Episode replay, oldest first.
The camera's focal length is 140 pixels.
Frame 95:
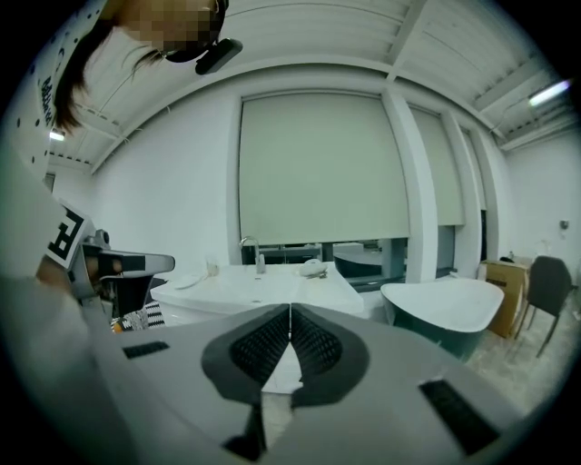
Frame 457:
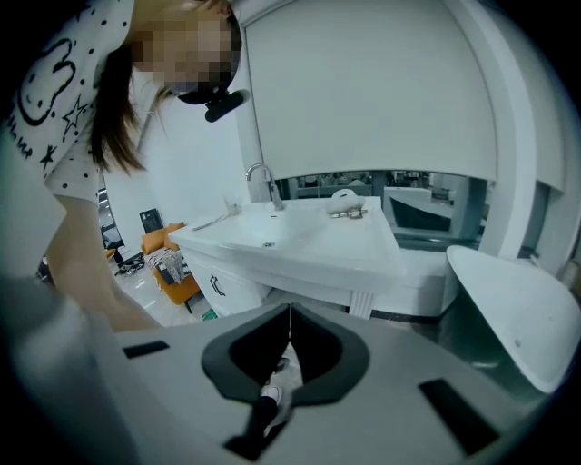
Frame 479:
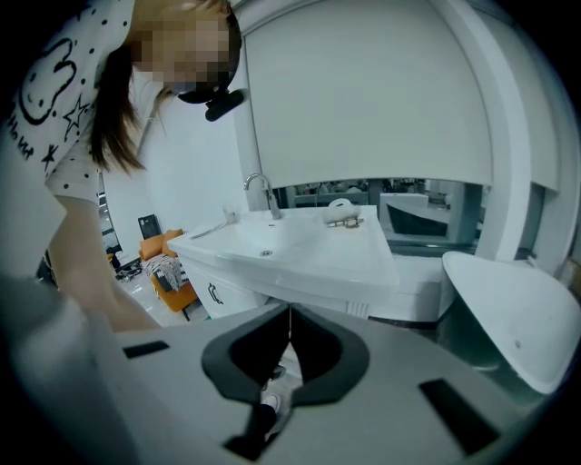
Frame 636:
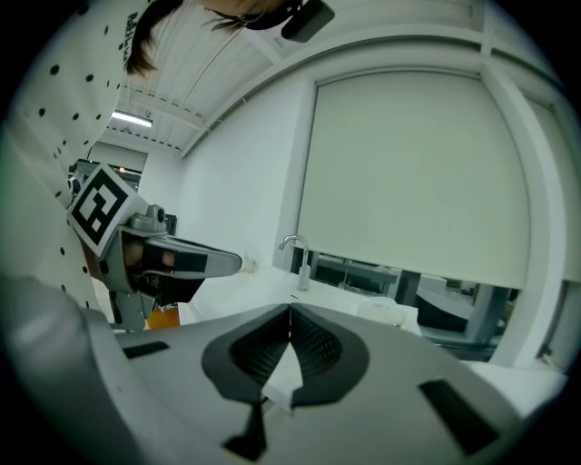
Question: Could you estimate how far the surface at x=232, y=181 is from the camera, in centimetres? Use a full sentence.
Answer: The estimated depth of the surface at x=232, y=181 from the camera is 118.9 centimetres.

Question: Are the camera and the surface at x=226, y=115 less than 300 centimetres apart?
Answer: yes

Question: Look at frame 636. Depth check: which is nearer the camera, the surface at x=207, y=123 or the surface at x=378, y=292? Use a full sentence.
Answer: Between the surface at x=207, y=123 and the surface at x=378, y=292, the one that comes first in depth is the surface at x=378, y=292.

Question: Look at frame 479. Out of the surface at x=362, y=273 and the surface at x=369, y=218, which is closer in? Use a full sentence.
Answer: Looking at the surface at x=362, y=273 and the surface at x=369, y=218, the camera sits closer to the surface at x=362, y=273.

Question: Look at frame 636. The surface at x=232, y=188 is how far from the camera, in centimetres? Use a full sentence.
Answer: Seen from the camera, the surface at x=232, y=188 lies at a depth of 117.3 centimetres.

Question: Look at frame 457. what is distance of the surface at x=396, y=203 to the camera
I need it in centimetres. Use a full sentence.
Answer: The distance between the camera and the surface at x=396, y=203 comes out to 121.7 centimetres.

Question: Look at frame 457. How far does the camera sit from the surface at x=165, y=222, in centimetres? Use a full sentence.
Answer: The distance between the lens and the surface at x=165, y=222 is 212.0 centimetres.

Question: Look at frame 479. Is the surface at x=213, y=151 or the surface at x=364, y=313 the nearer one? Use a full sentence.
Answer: Between the surface at x=213, y=151 and the surface at x=364, y=313, the one more in the foreground is the surface at x=364, y=313.

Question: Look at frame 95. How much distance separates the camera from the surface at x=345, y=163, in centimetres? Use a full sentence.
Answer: The camera sees the surface at x=345, y=163 at a depth of 107.5 centimetres.

